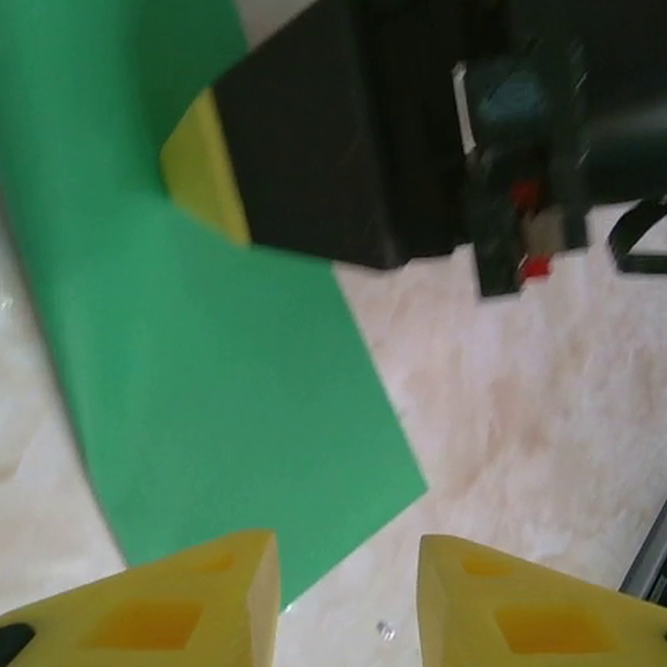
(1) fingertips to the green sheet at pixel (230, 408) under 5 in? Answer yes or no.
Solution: yes
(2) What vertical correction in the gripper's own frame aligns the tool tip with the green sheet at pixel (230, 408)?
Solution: 1.3 in down
